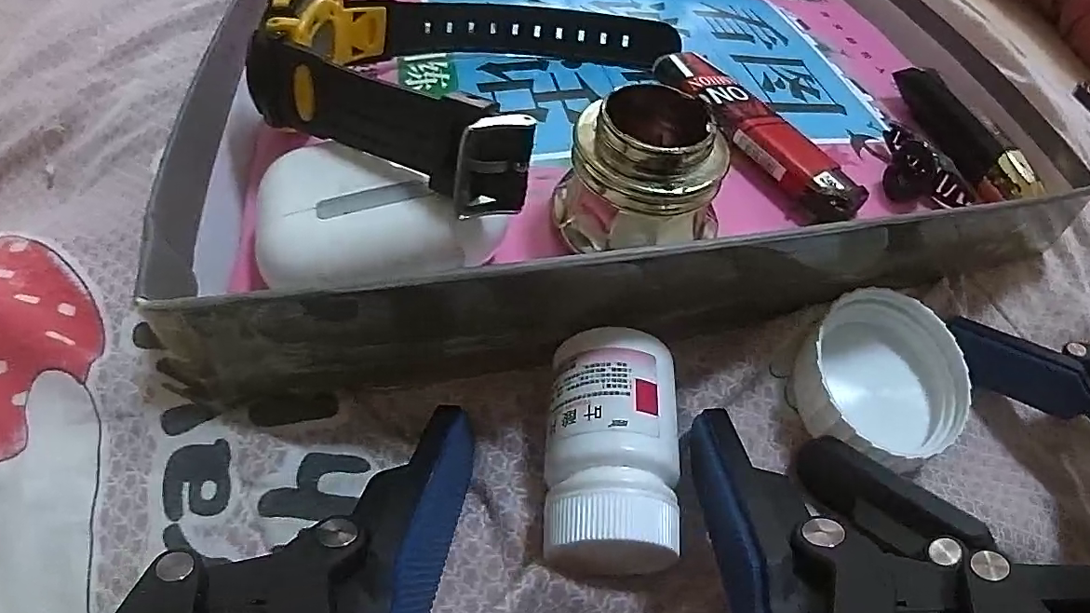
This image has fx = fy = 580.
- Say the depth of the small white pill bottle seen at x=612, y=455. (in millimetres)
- 98 mm.
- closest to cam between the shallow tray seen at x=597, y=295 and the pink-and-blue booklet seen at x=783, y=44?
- The shallow tray.
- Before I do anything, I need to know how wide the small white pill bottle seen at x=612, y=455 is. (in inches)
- 1.0 in.
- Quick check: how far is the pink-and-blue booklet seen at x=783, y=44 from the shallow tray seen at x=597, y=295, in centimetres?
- 17.9 cm.
